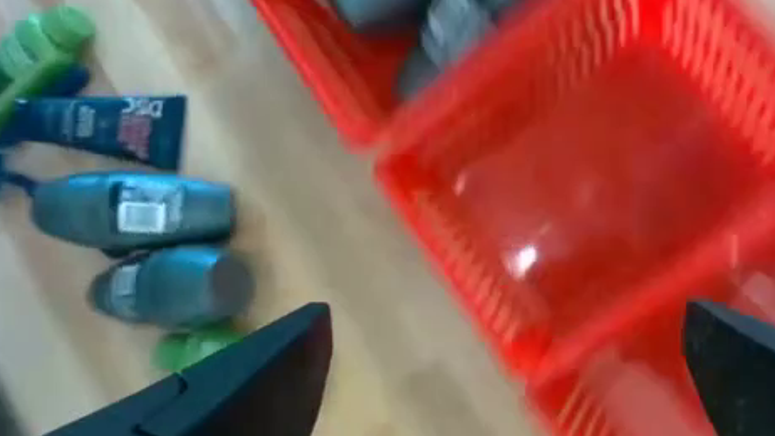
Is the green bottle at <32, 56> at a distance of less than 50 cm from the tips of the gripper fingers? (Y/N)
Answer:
Y
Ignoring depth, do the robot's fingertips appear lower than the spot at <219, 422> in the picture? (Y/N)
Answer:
N
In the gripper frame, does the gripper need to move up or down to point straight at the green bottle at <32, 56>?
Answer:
up
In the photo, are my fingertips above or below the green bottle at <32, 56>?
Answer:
below
